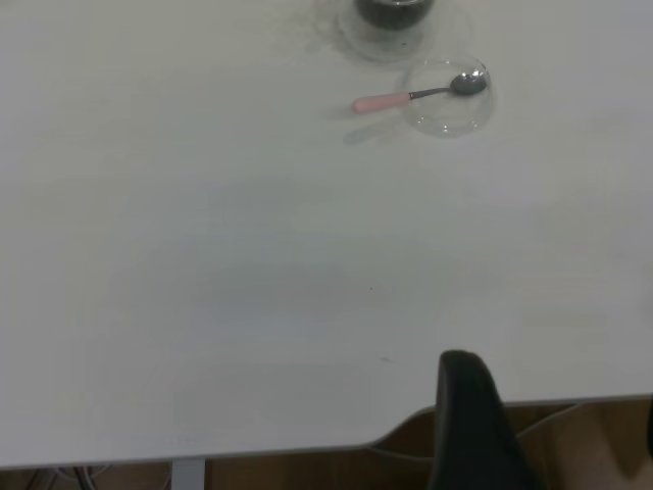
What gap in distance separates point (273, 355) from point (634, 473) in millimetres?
1004

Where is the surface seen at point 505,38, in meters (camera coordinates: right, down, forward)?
(0.164, -0.204, 0.601)

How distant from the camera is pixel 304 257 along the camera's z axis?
1.666ft

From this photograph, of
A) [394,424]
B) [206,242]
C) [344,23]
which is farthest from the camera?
[344,23]

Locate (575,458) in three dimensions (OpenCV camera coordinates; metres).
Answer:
(0.461, 0.394, 1.202)

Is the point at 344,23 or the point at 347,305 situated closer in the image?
the point at 347,305

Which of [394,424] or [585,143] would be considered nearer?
[394,424]

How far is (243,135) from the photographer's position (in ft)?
1.83

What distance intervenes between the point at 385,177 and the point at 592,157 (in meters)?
0.18

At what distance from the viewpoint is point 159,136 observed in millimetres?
556

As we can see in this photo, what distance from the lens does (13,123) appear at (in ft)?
1.84

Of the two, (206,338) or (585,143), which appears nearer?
(206,338)

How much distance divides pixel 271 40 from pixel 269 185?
0.524 feet

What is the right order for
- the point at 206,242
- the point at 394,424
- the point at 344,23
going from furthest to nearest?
the point at 344,23
the point at 206,242
the point at 394,424

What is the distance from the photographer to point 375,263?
50.5 cm

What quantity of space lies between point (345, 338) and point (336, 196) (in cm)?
12.5

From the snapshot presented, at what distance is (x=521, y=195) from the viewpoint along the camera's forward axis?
0.53 m

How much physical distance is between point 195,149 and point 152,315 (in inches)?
6.10

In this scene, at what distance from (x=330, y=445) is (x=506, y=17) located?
0.43 meters

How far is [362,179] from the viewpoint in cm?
53.8

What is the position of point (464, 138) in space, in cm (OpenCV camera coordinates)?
(11.6, -10.1, 55.4)

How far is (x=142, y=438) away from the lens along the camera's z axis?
1.476 feet

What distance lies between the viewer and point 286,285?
0.50 metres
